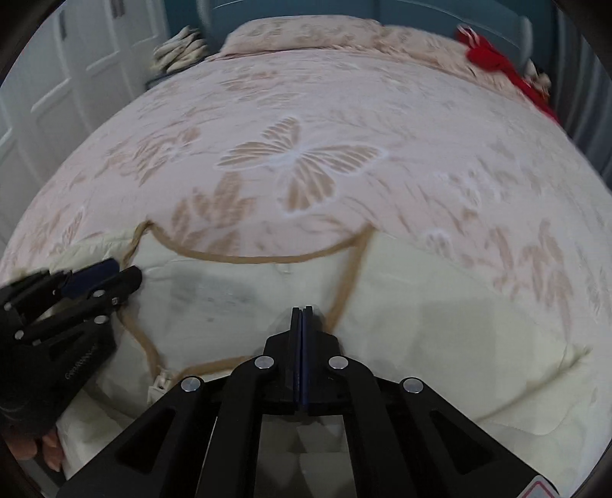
- shallower of point (281, 166) and point (139, 256): point (139, 256)
- nearer of point (144, 263) and point (231, 93): point (144, 263)
- point (290, 250) camera depth: 0.15 meters
- line length point (231, 93) to point (281, 166): 0.29 meters
- point (251, 291) z-depth: 0.13 meters
- distance between point (251, 291) and point (139, 256): 0.10 meters
